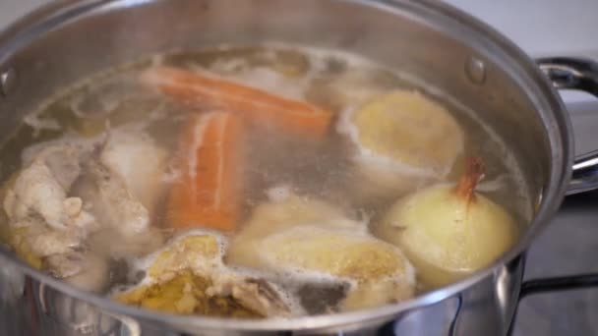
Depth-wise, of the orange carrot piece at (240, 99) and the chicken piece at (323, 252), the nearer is the chicken piece.
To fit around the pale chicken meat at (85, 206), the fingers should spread 8.0 cm.
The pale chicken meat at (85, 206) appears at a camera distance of 52.2 cm.
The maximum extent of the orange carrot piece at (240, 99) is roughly 10.1 cm.
